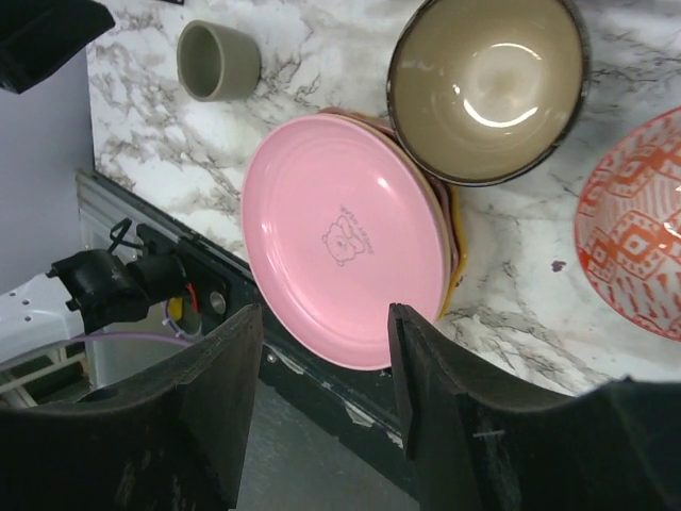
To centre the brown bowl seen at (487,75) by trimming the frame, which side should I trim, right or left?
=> Left
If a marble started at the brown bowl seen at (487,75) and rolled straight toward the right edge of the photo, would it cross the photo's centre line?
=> No
